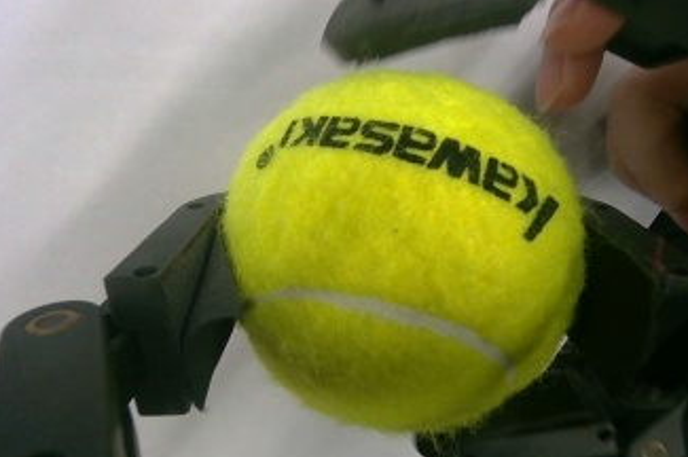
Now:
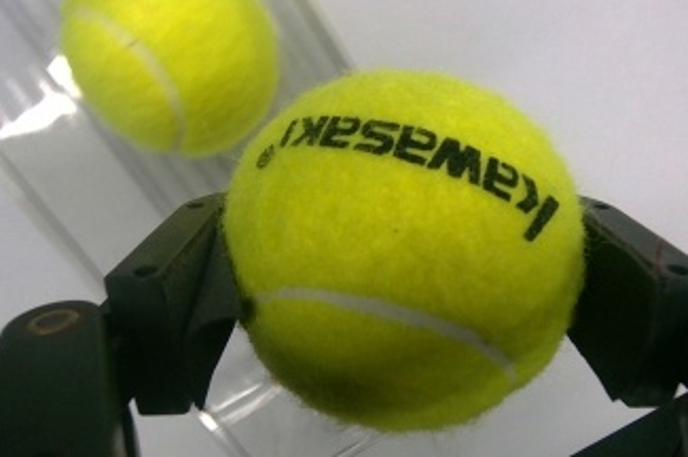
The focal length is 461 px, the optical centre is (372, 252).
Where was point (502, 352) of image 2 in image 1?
on the gripper
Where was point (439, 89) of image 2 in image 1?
moved
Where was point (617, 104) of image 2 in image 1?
hidden
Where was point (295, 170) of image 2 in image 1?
moved
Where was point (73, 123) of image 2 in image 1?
out of view
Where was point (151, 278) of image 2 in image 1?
on the gripper
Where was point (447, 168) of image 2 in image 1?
moved
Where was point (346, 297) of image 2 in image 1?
moved
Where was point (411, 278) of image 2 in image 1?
moved
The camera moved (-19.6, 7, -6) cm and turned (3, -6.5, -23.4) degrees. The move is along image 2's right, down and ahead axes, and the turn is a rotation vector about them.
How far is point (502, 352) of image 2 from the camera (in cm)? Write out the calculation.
Match in image 1: it moves with the camera, so can't triangulate
Depth ≈ 7.5 cm
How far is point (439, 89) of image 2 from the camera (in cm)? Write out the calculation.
Match in image 1: it moved, so can't triangulate
Depth ≈ 7.9 cm
